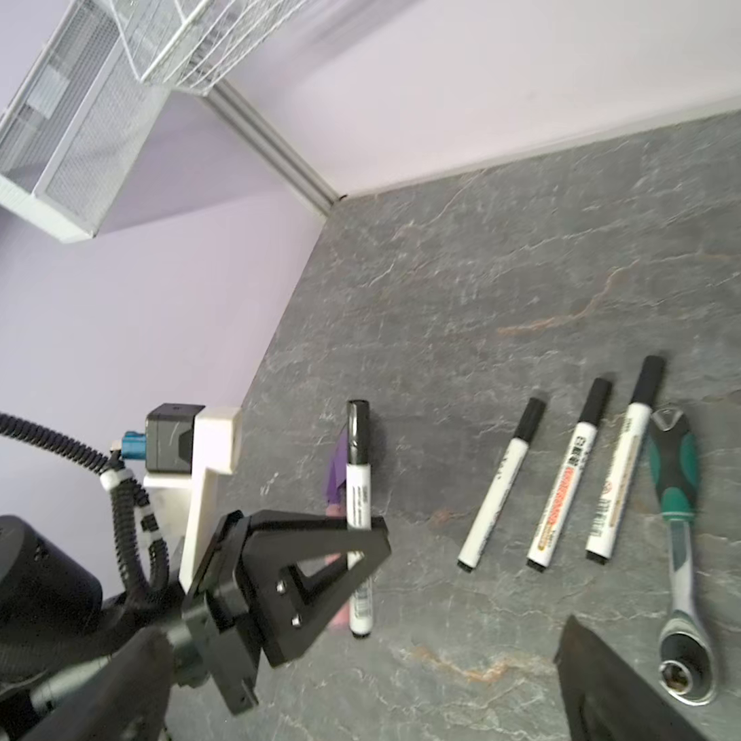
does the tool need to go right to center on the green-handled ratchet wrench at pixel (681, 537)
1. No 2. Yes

2

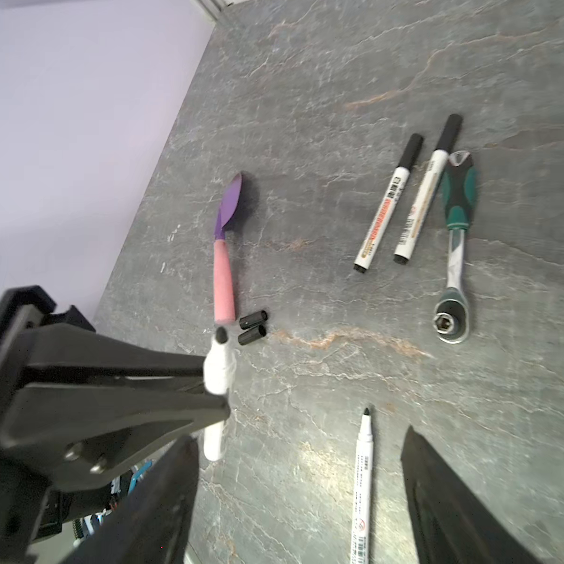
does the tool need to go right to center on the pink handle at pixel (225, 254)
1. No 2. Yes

1

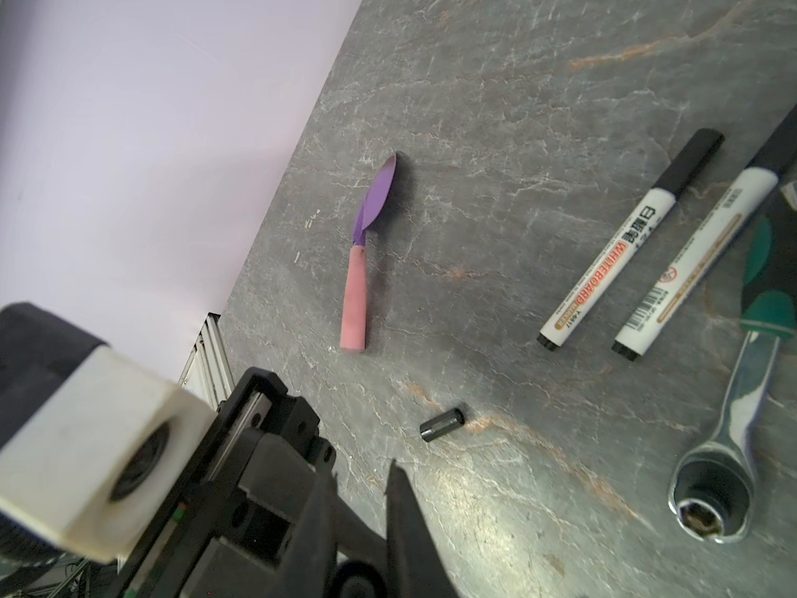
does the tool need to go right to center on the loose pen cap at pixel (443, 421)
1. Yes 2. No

1

